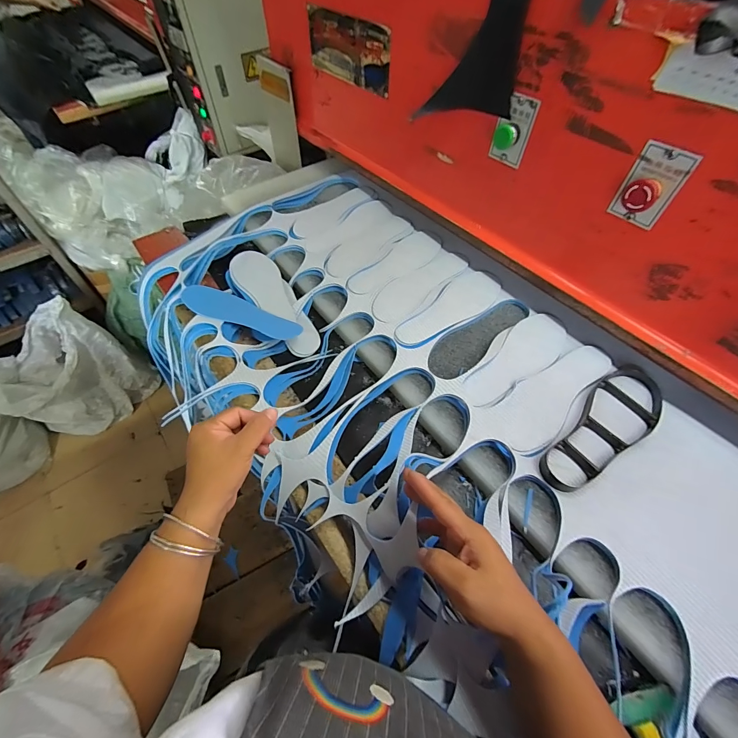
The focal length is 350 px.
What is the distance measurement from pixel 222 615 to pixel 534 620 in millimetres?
1197

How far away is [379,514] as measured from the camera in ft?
1.336

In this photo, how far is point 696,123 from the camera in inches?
15.31

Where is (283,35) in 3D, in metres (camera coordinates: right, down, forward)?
(-0.207, -0.798, 0.831)

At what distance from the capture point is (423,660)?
1.164ft

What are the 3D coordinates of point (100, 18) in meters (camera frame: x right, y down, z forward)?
(-1.380, -1.798, 1.743)

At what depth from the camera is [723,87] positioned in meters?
0.361

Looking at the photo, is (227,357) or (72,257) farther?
(72,257)

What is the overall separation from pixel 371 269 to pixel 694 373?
0.537m

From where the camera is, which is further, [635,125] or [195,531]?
[635,125]

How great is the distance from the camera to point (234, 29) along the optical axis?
109.7 cm

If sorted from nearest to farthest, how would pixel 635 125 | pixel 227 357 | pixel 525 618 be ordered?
pixel 525 618
pixel 635 125
pixel 227 357

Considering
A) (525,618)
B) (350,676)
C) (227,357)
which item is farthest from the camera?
(227,357)

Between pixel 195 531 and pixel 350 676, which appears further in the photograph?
pixel 195 531

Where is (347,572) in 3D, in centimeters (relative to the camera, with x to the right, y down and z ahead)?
(-2.7, 24.1, 40.8)

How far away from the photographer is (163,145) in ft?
4.993

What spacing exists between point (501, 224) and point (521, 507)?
0.479 m

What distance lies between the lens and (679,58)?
1.229ft

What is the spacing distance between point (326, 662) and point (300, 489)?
0.232m

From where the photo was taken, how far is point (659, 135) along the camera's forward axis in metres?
0.417

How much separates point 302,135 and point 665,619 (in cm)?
117.9

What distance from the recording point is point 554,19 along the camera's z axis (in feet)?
1.435

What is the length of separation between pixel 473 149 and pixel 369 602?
0.696 meters
